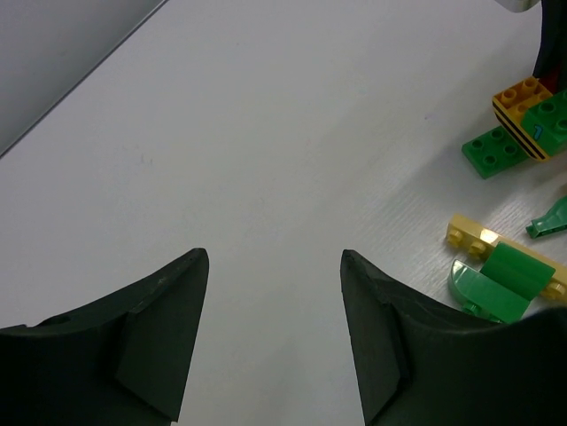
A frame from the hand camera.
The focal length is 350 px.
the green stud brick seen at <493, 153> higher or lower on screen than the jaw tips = higher
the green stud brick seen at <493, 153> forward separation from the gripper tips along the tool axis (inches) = 4.8
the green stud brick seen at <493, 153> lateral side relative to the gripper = right
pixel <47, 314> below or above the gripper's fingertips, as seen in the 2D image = below
